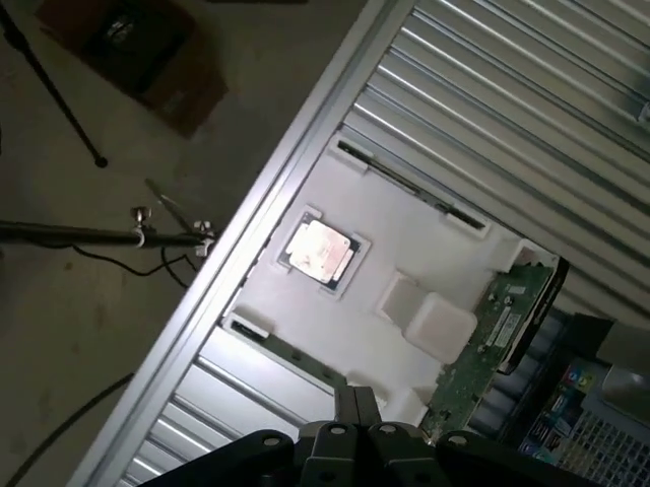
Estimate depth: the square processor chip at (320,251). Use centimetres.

32.8 cm

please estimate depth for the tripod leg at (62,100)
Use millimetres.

981 mm

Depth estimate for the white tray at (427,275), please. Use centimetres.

33.9 cm

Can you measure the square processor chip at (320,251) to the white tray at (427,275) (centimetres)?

9.3 cm

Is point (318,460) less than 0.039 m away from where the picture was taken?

no

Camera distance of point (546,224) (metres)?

0.350 m

